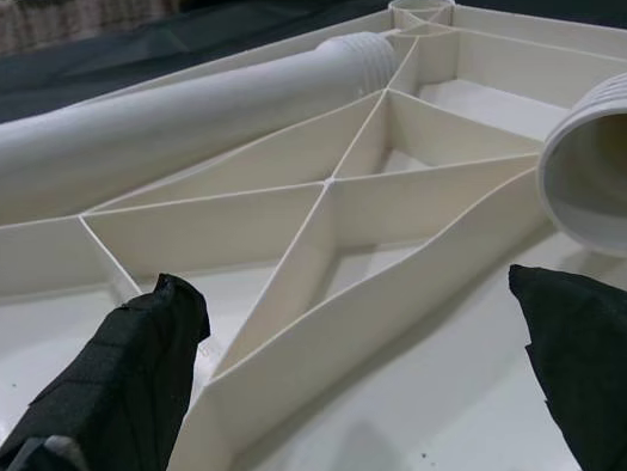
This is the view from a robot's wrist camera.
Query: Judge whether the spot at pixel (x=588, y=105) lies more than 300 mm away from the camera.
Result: No.
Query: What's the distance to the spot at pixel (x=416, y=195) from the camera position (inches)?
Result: The spot at pixel (x=416, y=195) sits about 7.8 in away.
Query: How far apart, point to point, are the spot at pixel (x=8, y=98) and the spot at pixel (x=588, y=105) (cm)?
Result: I'd say 44.0 cm.
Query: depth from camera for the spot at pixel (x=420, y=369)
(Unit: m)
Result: Somewhere near 0.148 m.
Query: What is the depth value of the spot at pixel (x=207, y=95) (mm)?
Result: I'd say 241 mm.
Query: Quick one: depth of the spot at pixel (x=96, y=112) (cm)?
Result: I'd estimate 22.2 cm.
